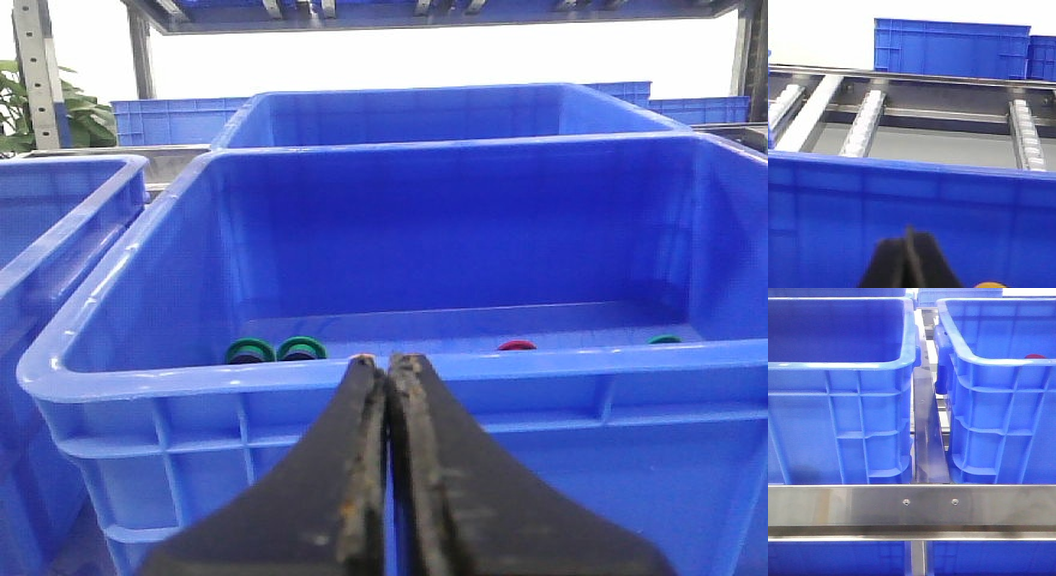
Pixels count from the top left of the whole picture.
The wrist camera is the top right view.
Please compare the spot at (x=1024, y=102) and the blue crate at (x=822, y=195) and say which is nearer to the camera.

The blue crate at (x=822, y=195) sits closer.

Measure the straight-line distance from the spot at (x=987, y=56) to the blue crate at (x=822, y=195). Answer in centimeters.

About 108.7 cm apart.

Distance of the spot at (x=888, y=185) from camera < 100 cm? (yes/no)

Yes

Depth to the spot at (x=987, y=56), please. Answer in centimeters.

It's roughly 152.0 cm from the lens.

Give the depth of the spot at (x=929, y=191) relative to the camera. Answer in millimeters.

Maybe 502 mm.

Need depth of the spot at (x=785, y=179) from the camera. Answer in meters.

Close to 0.510 m.

